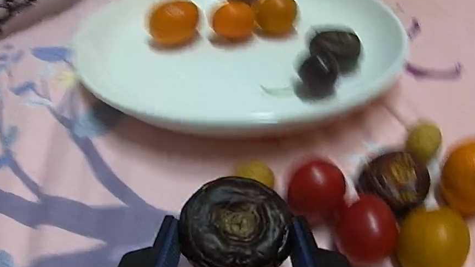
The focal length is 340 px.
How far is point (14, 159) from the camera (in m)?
0.195
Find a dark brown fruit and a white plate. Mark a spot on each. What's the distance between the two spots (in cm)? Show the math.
Dark brown fruit: pixel (234, 226), depth ≈ 11.3 cm
White plate: pixel (201, 87), depth ≈ 23.0 cm
Difference in the image plane ≈ 6.9 cm
Depth difference = 23.0 - 11.3 = 11.7 cm
Distance = √(difference in the image plane² + depth difference²) = √(6.9² + 11.7²) = 13.6 cm
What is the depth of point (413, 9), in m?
0.333
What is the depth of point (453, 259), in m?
0.114
